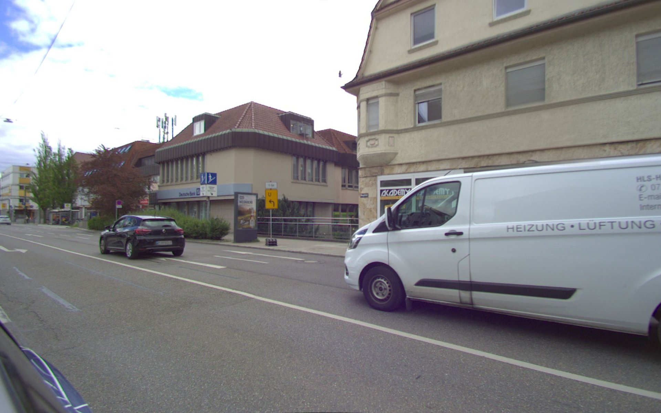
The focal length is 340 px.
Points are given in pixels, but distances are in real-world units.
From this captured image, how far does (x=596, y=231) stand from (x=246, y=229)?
16.3 m

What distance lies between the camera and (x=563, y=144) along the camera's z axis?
34.6 feet

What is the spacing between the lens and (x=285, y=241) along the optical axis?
67.6 ft

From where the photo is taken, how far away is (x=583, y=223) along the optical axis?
3462 mm

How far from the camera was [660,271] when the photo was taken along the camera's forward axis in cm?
307

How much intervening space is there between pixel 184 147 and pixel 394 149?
2434 centimetres

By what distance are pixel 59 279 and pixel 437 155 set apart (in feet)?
40.5

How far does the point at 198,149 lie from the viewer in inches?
1217

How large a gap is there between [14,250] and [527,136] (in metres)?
20.6

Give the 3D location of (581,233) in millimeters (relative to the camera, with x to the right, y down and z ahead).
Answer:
(2572, 272, 3442)

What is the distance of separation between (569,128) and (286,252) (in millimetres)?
10586

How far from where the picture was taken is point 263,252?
49.1 ft

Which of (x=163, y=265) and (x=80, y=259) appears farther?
(x=80, y=259)

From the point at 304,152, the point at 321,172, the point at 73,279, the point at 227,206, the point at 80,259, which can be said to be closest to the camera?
the point at 73,279

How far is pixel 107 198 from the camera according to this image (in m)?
33.2

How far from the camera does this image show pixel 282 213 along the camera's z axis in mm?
23599

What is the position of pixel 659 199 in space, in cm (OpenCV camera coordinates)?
(306, -5, 315)

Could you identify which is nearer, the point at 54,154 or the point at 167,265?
the point at 167,265

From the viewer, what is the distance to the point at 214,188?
21.7m

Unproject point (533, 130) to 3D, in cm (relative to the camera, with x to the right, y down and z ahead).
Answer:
(671, -235, 1109)

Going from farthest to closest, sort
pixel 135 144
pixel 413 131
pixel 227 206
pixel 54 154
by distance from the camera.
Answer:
pixel 54 154
pixel 135 144
pixel 227 206
pixel 413 131

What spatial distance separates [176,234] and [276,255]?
12.7 ft

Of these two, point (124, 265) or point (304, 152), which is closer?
point (124, 265)
